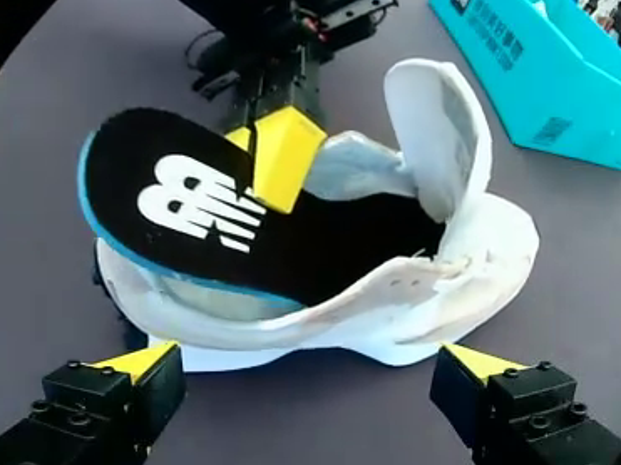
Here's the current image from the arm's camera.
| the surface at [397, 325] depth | 7.1 inches. |
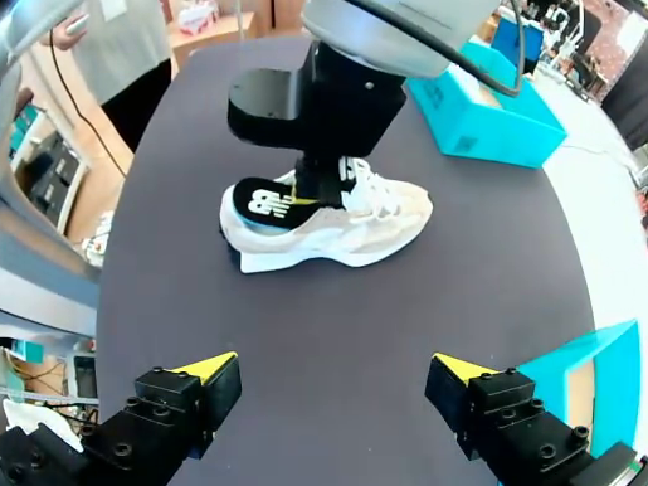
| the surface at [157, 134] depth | 19.0 inches. |
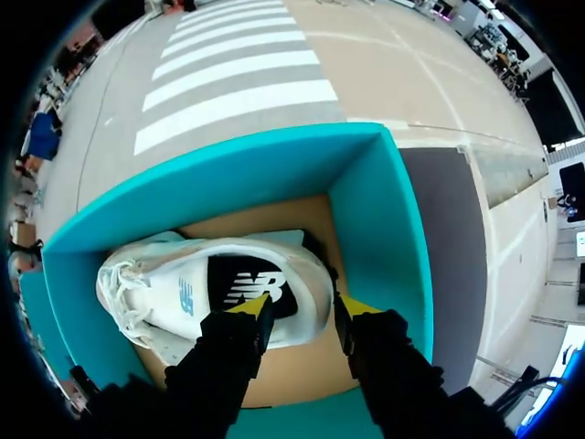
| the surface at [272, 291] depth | 6.3 inches. |
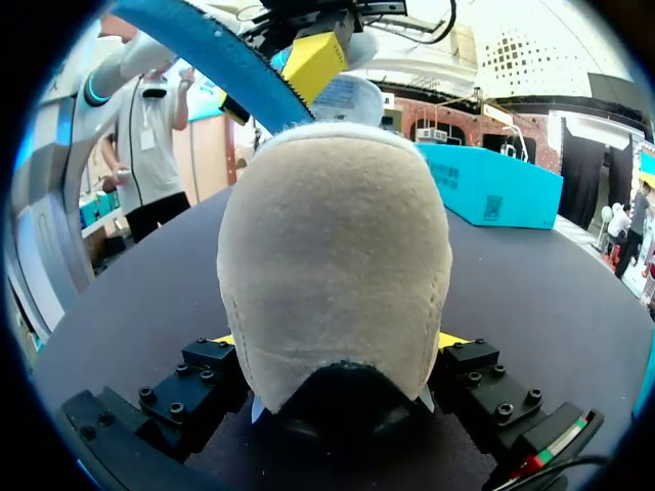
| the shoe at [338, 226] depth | 2.0 inches. |
